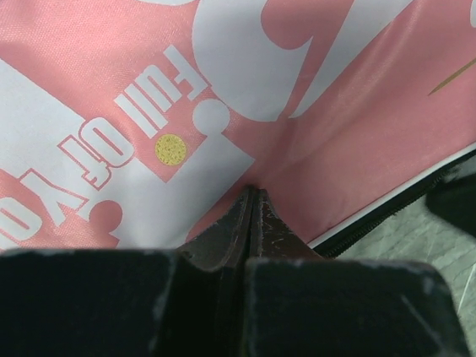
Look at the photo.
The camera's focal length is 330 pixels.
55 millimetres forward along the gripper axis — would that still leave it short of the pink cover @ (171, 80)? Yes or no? No
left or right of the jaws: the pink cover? To center on the pink cover, the arm must translate left.
